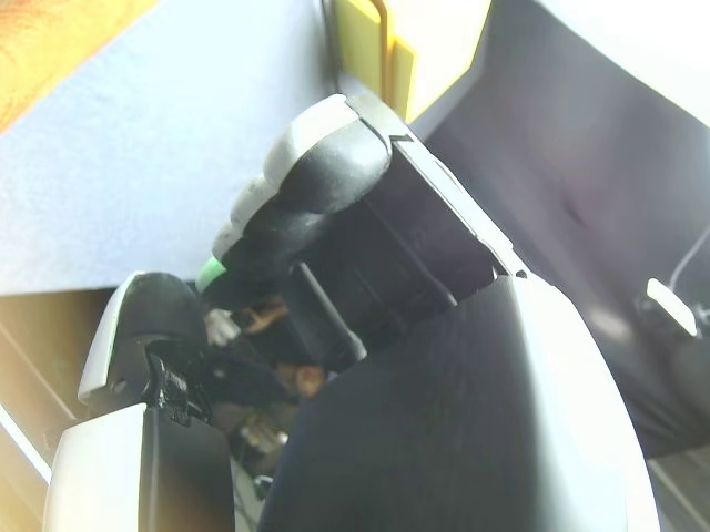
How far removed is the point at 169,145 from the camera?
0.274 metres

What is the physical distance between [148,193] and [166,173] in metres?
0.021

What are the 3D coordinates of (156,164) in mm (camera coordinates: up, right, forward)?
(90, -168, 275)

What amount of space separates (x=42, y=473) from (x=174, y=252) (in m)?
0.238

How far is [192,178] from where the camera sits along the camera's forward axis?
1.018 feet

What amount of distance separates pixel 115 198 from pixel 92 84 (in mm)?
82

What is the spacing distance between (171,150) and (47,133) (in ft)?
0.268

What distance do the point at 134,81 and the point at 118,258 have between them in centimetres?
14.9

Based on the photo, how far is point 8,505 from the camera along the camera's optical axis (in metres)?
0.305

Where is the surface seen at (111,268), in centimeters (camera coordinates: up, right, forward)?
(1.2, -22.8, 30.9)

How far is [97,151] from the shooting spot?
0.765 ft

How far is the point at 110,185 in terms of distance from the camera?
25.6 centimetres

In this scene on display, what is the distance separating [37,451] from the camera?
0.338 m

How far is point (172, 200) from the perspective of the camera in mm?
309

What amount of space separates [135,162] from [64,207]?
54 millimetres

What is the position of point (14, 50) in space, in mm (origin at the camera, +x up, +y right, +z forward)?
(85, -132, 127)

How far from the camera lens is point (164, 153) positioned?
27.5 cm

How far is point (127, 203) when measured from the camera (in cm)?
27.6
